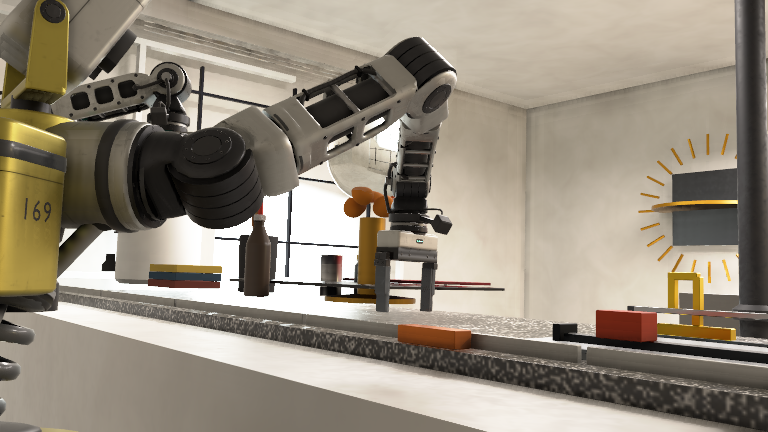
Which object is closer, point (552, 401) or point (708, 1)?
point (552, 401)

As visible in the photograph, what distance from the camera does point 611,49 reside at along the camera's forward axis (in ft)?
16.819

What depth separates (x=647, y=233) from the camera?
585.3 cm

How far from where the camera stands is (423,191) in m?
1.122

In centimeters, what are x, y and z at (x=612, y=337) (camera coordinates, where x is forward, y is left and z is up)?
(107.1, -36.4, -19.4)

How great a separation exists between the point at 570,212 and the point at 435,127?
227.41 inches

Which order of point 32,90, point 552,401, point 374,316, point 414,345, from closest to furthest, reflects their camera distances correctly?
point 32,90 → point 552,401 → point 414,345 → point 374,316

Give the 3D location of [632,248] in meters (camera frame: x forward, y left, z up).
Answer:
(5.951, -2.200, -0.288)

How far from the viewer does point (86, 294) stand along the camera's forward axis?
2728 millimetres

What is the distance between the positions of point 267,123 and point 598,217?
5.887m

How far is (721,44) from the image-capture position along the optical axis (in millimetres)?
4947

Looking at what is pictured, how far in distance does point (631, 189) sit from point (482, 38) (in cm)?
210.0

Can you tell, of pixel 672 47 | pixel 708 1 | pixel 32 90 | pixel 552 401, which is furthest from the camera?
pixel 672 47

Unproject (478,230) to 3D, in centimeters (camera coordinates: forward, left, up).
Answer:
(643.6, -90.5, -13.9)

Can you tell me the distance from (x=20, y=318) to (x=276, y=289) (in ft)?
9.185

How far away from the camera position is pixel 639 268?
588.4 centimetres

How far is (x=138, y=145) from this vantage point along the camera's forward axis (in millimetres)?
717

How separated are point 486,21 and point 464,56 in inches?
29.69

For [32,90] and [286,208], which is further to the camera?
[286,208]

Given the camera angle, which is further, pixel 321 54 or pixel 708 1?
pixel 321 54

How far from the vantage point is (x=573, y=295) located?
6379 mm

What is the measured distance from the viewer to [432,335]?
111.5 centimetres

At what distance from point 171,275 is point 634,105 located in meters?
4.851
